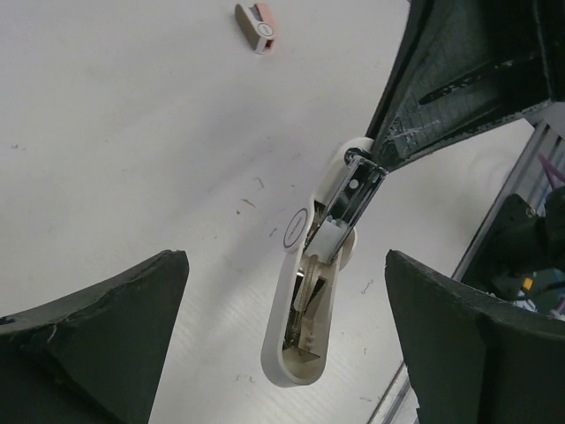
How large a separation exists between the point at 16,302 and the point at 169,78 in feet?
0.861

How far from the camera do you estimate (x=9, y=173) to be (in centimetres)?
29.7

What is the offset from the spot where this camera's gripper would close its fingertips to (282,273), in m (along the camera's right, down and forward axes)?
(0.000, 0.008, 0.009)

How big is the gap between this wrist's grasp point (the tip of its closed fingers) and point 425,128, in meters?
0.087

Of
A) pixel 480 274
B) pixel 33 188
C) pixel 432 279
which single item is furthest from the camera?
pixel 480 274

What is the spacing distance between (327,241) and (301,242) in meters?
0.013

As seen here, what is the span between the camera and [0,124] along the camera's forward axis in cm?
30.8

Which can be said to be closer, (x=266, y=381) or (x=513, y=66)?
(x=513, y=66)

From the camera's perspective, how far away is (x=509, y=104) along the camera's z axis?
0.155 meters

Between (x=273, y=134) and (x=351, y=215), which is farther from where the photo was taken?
(x=273, y=134)

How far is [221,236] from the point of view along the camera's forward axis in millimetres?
342

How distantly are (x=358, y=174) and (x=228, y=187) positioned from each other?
226mm

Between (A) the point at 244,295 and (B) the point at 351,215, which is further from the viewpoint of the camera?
(A) the point at 244,295

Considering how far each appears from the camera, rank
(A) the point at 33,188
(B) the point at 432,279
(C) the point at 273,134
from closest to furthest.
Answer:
(B) the point at 432,279
(A) the point at 33,188
(C) the point at 273,134

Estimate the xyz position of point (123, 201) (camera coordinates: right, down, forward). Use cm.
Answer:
(-14.9, -1.3, 32.1)

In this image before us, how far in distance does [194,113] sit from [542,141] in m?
0.580

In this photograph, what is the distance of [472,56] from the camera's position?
0.149m

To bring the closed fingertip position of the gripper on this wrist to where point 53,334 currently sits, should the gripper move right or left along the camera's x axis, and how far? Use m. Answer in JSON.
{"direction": "left", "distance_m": 0.045}

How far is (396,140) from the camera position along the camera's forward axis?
0.517 feet

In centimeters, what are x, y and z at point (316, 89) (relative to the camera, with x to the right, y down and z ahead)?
(4.4, -16.4, 45.0)

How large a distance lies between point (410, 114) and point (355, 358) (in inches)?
10.60

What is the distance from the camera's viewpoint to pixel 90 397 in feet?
0.260

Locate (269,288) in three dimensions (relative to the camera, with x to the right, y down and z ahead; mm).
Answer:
(-13, 72, 342)

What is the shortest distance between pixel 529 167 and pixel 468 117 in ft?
1.635

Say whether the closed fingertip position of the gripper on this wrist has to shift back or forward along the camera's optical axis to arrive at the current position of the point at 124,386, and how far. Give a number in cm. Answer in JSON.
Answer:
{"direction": "back", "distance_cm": 5.4}

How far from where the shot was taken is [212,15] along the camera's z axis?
1.423ft

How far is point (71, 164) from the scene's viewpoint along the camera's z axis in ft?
1.040
